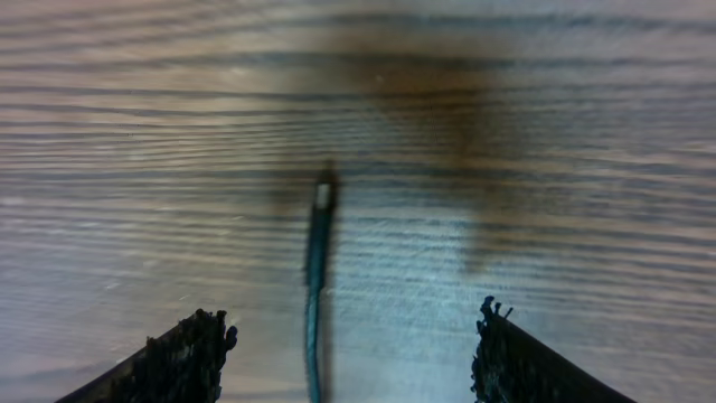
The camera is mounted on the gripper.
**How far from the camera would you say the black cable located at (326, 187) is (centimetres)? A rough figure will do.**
11 centimetres

